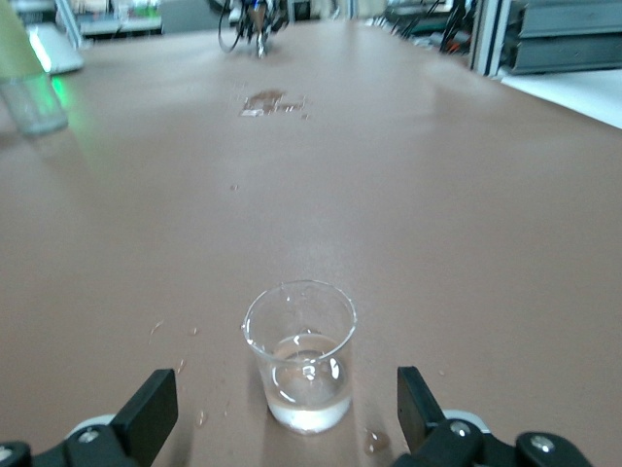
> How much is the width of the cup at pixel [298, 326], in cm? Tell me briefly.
The cup at pixel [298, 326] measures 4.5cm across.
